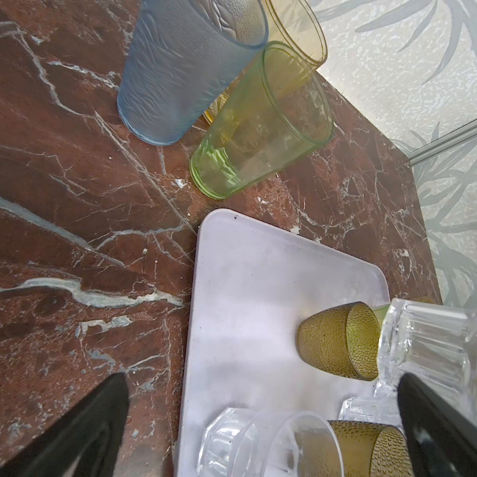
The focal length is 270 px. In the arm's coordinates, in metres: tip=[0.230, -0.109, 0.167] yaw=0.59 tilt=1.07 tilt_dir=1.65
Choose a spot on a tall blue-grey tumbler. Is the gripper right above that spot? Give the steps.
Tall blue-grey tumbler: pixel (196, 42)
Where the gripper would land: (128, 374)
Offset right in the picture ≈ -0.029 m, after correcting for the viewing angle (in raw pixels, the point is right of the landing spot)
Offset up in the picture ≈ 0.184 m
Picture right, in the arm's axes = (cos(yaw), sin(yaw)) = (cos(0.59), sin(0.59)) = (0.831, 0.556)
Picture up, in the arm's axes = (-sin(yaw), cos(yaw)) = (-0.556, 0.831)
Move = offset right × picture right + offset up × picture up = -0.029 × (0.831, 0.556) + 0.184 × (-0.556, 0.831) = (-0.126, 0.137) m
Target = tip + move = (0.230, -0.109) + (-0.126, 0.137) = (0.104, 0.028) m
Distance to move = √((-0.126)² + 0.137²) = 0.186 m
Lined up (within 0.02 m)? 0.186 ≥ 0.02, so no
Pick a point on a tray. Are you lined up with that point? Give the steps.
Tray: pixel (268, 277)
Where the gripper would land: (128, 374)
Offset right in the picture ≈ 0.140 m
Offset up in the picture ≈ 0.094 m
Picture right, in the arm's axes = (cos(yaw), sin(yaw)) = (cos(0.59), sin(0.59)) = (0.831, 0.556)
Picture up, in the arm's axes = (-sin(yaw), cos(yaw)) = (-0.556, 0.831)
Move = offset right × picture right + offset up × picture up = 0.140 × (0.831, 0.556) + 0.094 × (-0.556, 0.831) = (0.064, 0.156) m
Target = tip + move = (0.230, -0.109) + (0.064, 0.156) = (0.294, 0.047) m
Distance to move = √(0.064² + 0.156²) = 0.169 m
Lined up (within 0.02 m)? 0.169 ≥ 0.02, so no
